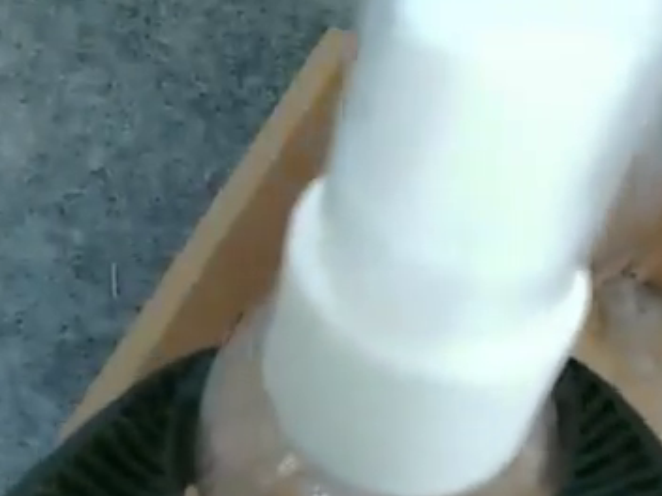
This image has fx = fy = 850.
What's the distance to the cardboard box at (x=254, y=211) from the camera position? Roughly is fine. 16 centimetres
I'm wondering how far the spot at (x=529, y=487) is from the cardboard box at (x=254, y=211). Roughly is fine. 8 centimetres
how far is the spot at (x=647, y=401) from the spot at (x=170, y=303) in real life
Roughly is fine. 10 centimetres
